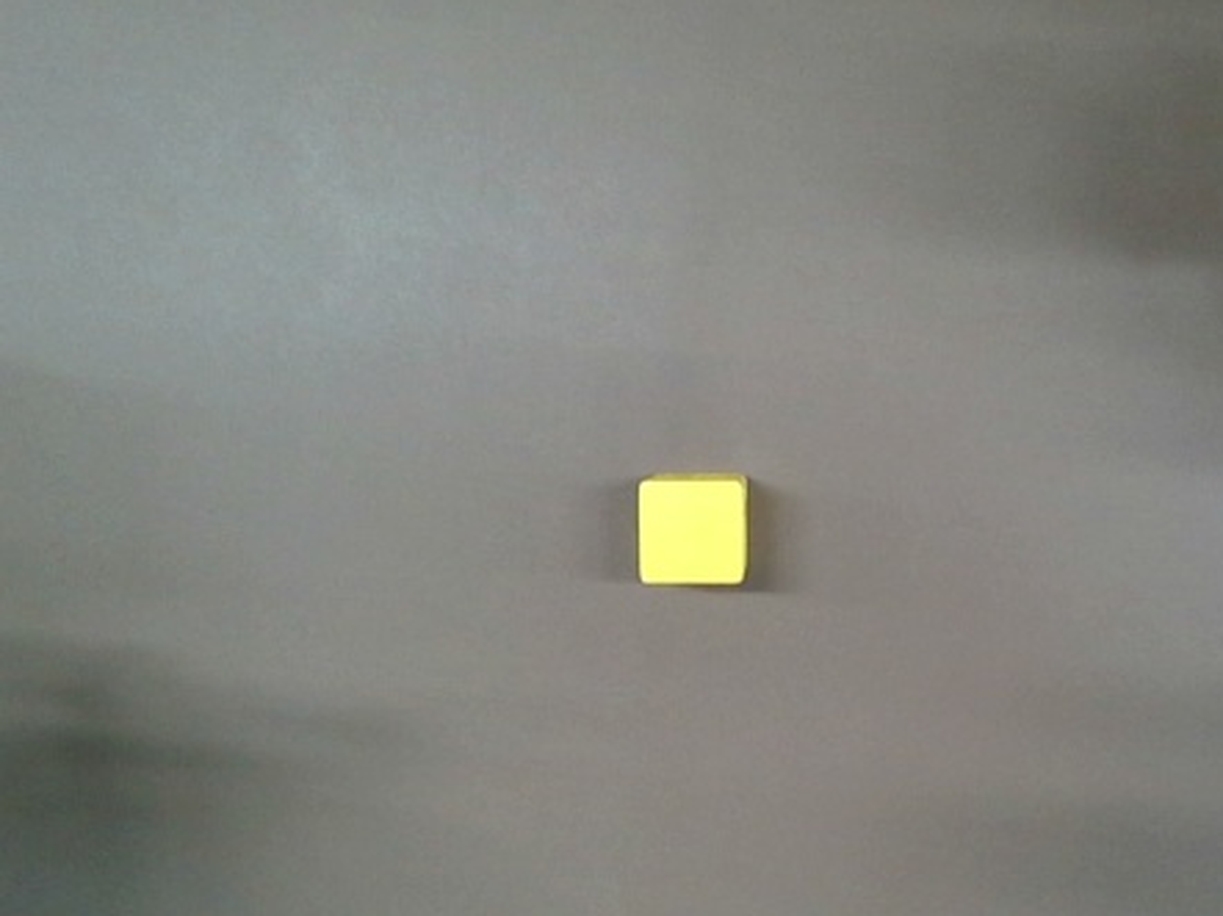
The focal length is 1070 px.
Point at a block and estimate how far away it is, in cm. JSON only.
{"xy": [687, 510], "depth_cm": 50.4}
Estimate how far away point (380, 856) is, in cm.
59.1
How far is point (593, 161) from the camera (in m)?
0.532
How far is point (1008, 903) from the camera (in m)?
0.573
